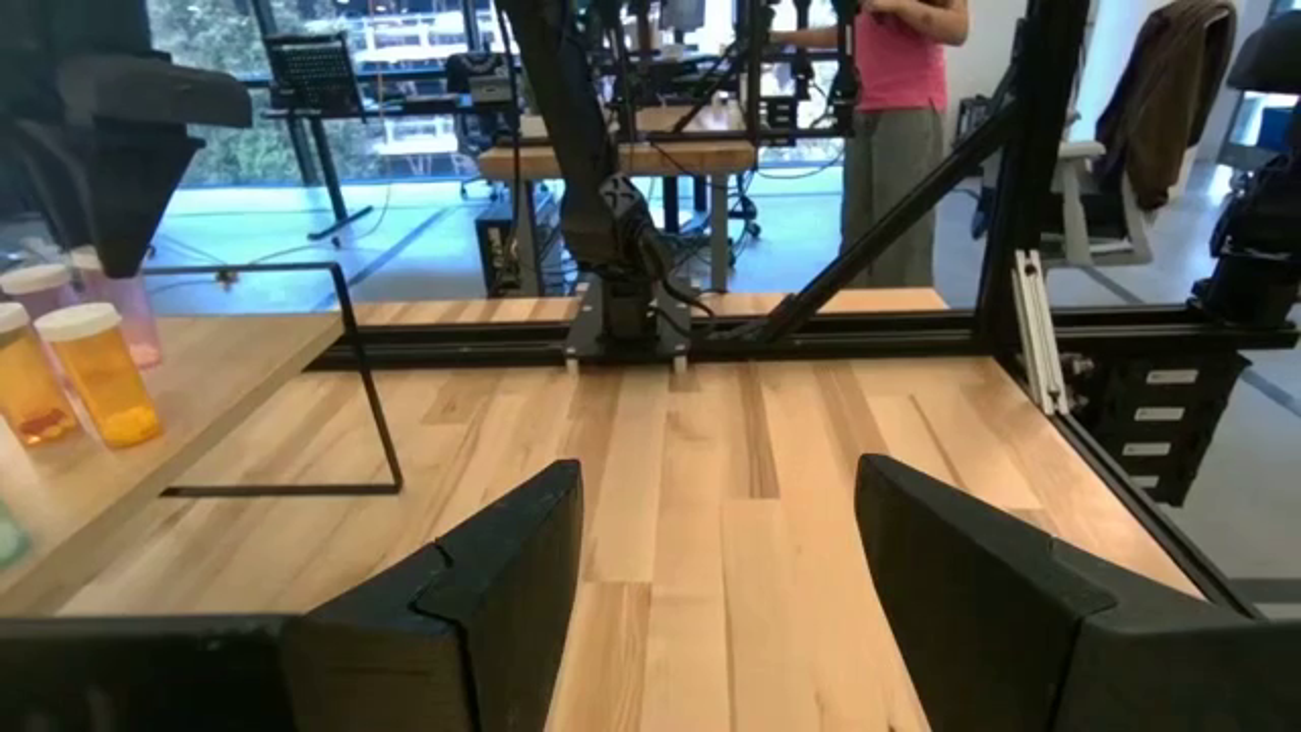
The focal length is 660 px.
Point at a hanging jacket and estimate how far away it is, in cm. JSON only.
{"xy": [1169, 92], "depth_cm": 204.7}
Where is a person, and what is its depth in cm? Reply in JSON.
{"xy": [893, 82], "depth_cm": 180.3}
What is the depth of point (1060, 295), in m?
2.655
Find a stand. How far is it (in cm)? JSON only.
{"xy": [316, 82], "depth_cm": 371.0}
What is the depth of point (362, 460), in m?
0.542
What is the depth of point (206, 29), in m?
3.861
